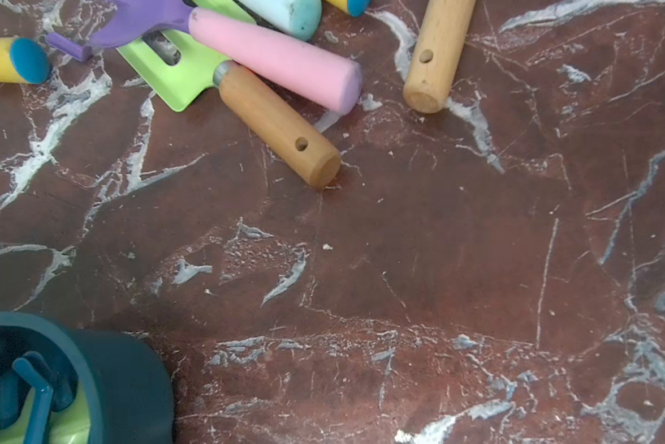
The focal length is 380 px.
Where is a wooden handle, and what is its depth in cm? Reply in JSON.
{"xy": [446, 22], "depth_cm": 19.0}
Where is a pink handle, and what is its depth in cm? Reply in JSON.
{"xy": [292, 62], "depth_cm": 20.3}
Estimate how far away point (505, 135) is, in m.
0.202
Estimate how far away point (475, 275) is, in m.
0.197
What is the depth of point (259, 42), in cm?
20.8
